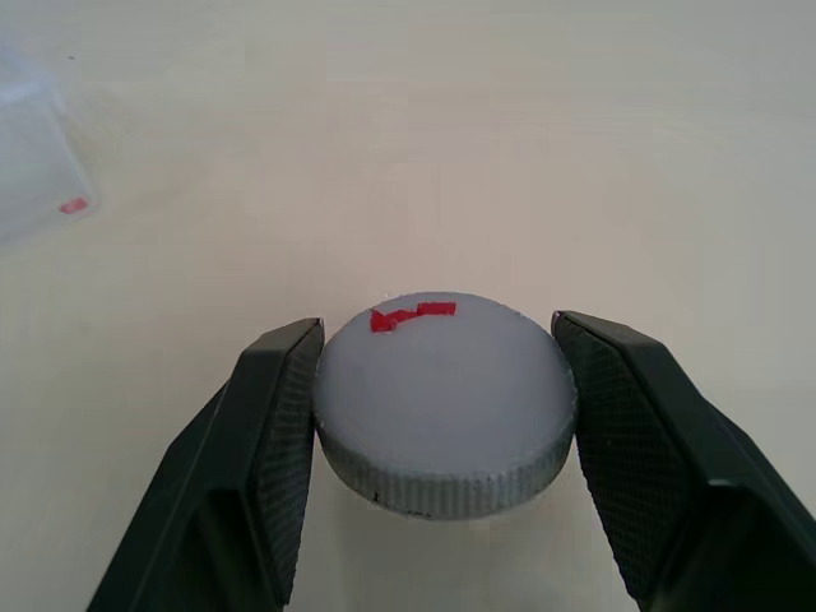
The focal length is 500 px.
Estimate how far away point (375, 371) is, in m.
0.09
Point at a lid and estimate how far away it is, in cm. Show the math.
Pixel: (443, 398)
Opposite edges: (314, 406), (576, 406)
Size in pixels = 576 - 314 = 262 px
Real size ≈ 4.3 cm
Depth = focal length * real size / size in pixels = 500 * 4.3 / 262 = 8.2 cm
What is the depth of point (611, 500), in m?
0.07
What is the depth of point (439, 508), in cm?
7.1
